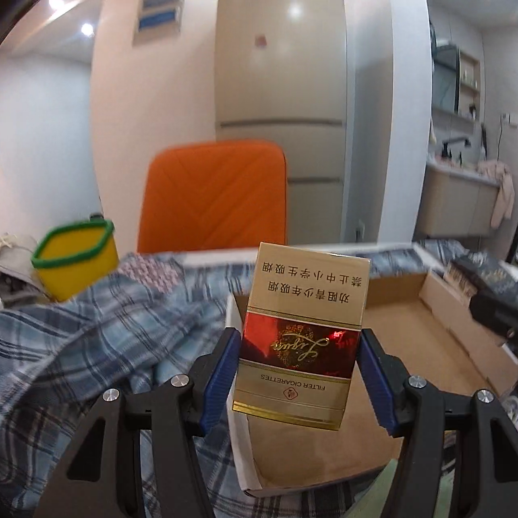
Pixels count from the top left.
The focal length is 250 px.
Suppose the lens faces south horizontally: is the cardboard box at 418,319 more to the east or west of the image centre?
west

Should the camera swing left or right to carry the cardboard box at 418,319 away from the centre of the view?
left

